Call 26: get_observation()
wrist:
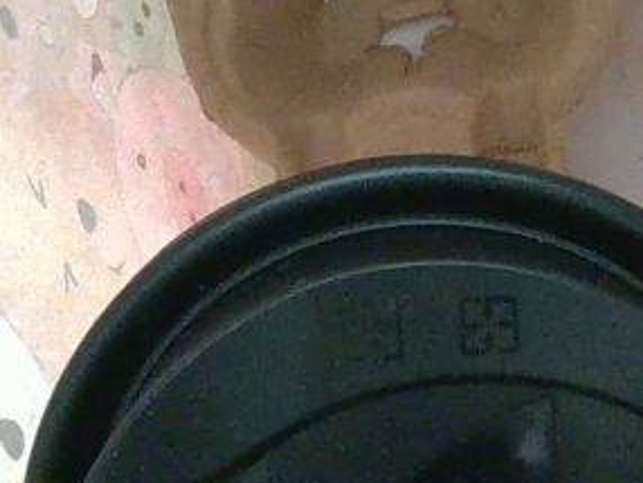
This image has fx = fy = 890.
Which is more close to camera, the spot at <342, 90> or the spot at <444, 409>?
spot at <444, 409>
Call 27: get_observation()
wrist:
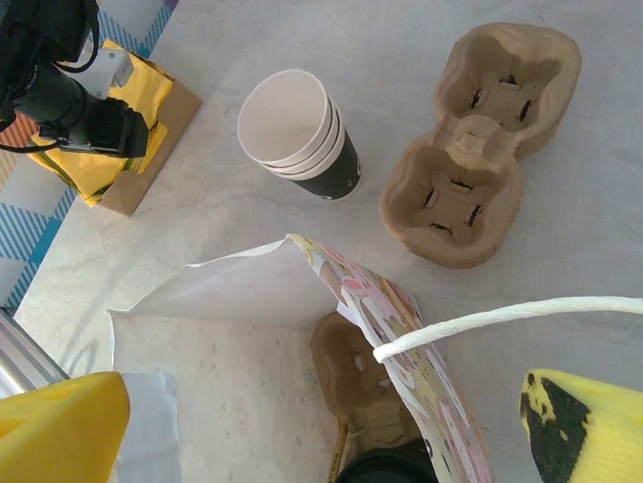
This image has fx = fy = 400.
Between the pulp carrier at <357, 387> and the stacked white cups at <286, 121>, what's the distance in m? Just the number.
0.271
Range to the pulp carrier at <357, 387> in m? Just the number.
0.381
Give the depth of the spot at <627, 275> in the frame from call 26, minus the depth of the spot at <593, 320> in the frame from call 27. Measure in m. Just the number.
-0.248
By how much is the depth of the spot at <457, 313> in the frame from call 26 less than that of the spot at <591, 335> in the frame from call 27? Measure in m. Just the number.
0.259
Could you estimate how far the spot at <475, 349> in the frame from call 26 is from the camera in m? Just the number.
0.075
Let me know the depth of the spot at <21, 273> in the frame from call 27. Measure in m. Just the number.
0.687
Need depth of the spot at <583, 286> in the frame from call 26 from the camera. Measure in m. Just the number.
0.075
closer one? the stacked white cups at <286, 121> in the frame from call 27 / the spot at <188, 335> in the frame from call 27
spot at <188, 335> in the frame from call 27
